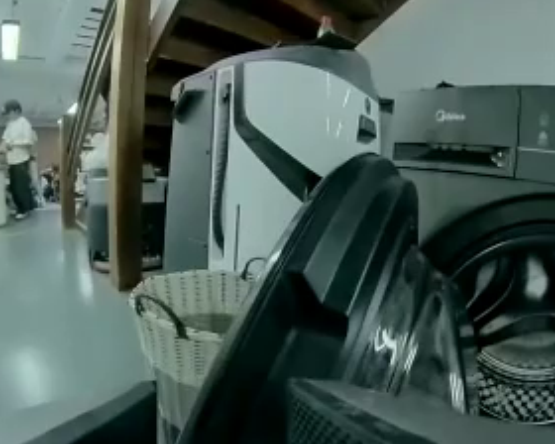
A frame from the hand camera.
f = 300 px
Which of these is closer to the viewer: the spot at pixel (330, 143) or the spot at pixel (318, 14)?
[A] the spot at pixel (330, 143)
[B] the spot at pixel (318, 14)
[A] the spot at pixel (330, 143)
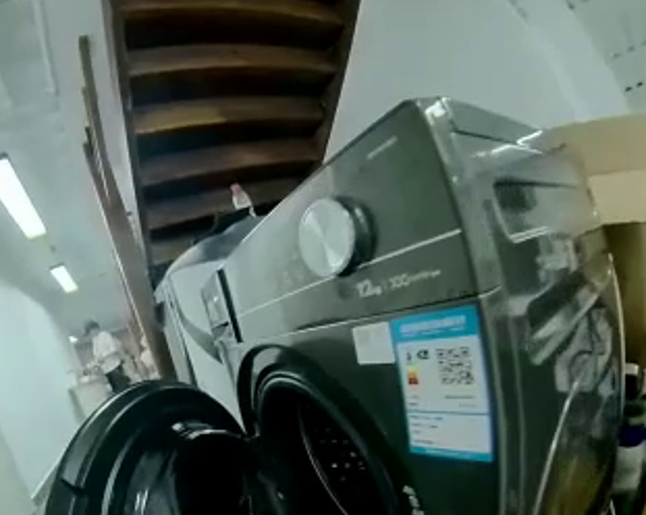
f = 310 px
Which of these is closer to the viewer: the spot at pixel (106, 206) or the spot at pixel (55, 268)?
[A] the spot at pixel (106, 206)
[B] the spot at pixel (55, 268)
[A] the spot at pixel (106, 206)
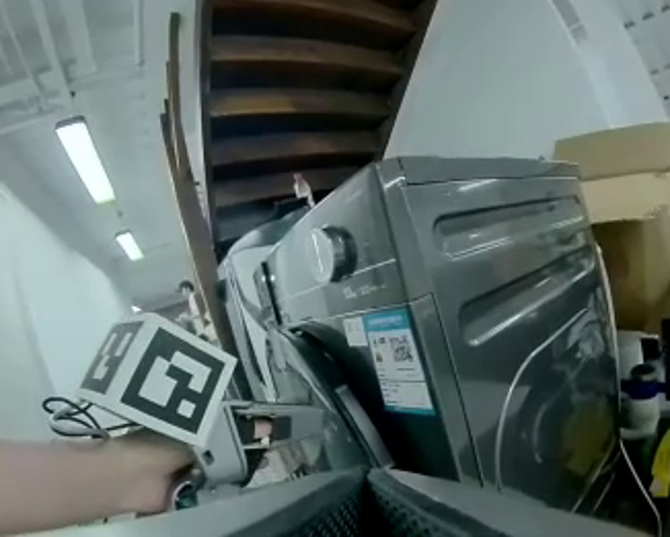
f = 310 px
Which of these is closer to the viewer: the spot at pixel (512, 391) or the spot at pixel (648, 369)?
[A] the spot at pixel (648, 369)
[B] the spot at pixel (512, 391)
[B] the spot at pixel (512, 391)
